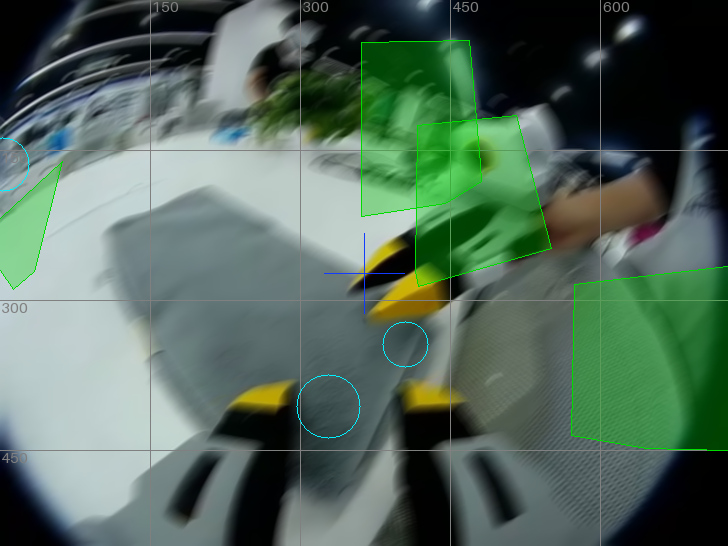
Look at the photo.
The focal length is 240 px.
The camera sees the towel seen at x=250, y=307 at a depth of 0.174 m.
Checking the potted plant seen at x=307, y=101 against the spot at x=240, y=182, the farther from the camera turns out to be the potted plant seen at x=307, y=101.
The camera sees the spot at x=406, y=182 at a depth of 0.633 m.
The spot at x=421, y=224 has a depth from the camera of 0.198 m.
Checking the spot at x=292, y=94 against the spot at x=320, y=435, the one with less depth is the spot at x=320, y=435.
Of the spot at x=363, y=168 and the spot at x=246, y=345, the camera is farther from the spot at x=363, y=168.
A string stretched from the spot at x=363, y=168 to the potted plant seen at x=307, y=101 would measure 0.267 m.
